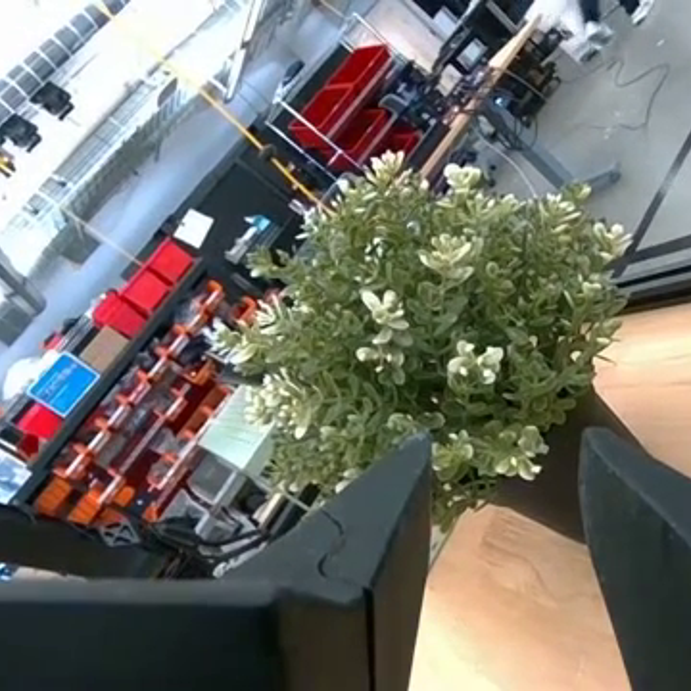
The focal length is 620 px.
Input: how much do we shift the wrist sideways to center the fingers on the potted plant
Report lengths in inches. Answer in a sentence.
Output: It comes to 0.5 inches to the left.
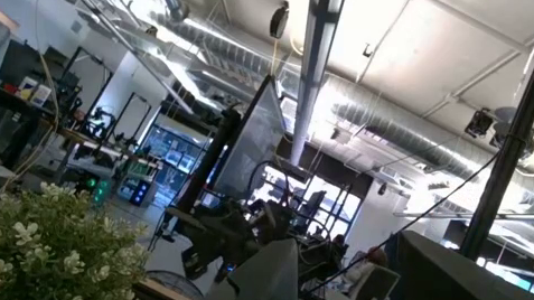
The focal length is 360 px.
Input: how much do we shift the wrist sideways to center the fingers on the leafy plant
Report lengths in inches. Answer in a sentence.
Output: It comes to 9.1 inches to the left.
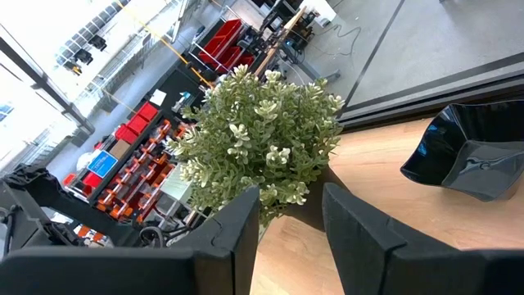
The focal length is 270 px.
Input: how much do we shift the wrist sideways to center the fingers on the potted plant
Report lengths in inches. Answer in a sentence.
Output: It comes to 0.5 inches to the left.
